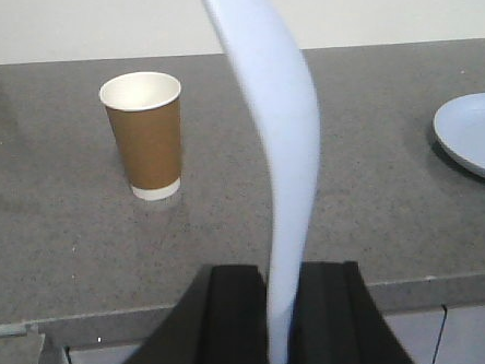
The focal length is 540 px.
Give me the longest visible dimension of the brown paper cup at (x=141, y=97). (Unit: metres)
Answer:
~0.146 metres
